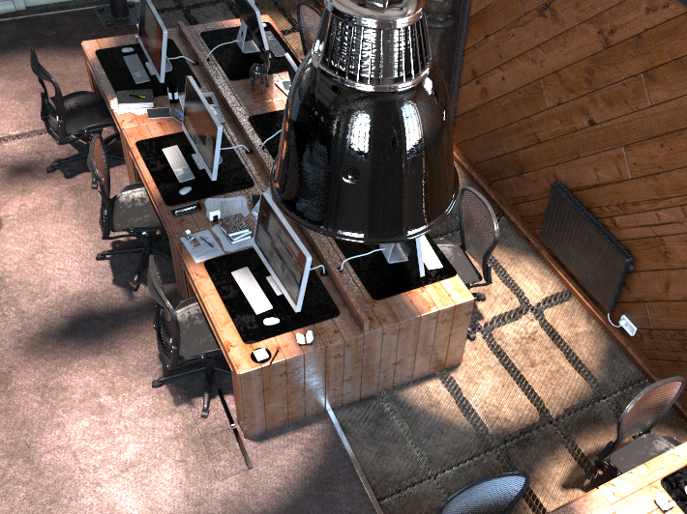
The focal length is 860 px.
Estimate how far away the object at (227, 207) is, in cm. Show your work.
Edges: (205, 208), (247, 205)
True size ≈ 31.7 cm
Size in the image = √((247 − 205)² + (208 − 205)²) = 42 px
Depth = focal length × true size ÷ size in the image = 860 × 31.7 ÷ 42 = 649.1 cm
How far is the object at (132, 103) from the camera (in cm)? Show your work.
Edges: (110, 103), (153, 101)
True size ≈ 36.4 cm
Size in the image = √((153 − 110)² + (103 − 101)²) = 43 px
Depth = focal length × true size ÷ size in the image = 860 × 36.4 ÷ 43 = 728.0 cm
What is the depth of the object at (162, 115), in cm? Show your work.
Edges: (147, 111), (183, 116)
True size ≈ 30.0 cm
Size in the image = √((183 − 147)² + (116 − 111)²) = 36 px
Depth = focal length × true size ÷ size in the image = 860 × 30.0 ÷ 36 = 716.7 cm
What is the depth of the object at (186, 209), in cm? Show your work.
Edges: (171, 212), (200, 205)
True size ≈ 22.3 cm
Size in the image = √((200 − 171)² + (212 − 205)²) = 30 px
Depth = focal length × true size ÷ size in the image = 860 × 22.3 ÷ 30 = 639.3 cm
